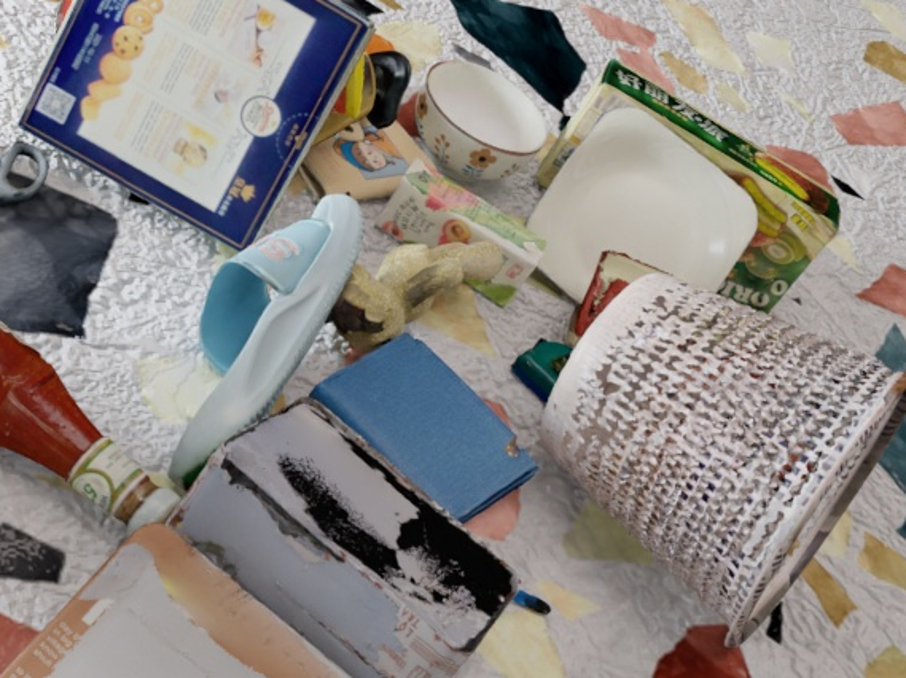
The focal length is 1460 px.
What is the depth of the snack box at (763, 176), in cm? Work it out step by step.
Endpoints: (569, 120), (809, 264)
Real size ≈ 24.2 cm
Size in pixels = √((809 - 569)² + (264 - 120)²) = 280 px
Depth = focal length · real size / size in pixels = 1460 · 24.2 / 280 = 126.2 cm
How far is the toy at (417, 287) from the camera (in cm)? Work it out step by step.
Endpoints: (344, 338), (496, 245)
Real size ≈ 12.8 cm
Size in pixels = √((496 - 344)² + (338 - 245)²) = 178 px
Depth = focal length · real size / size in pixels = 1460 · 12.8 / 178 = 105.0 cm
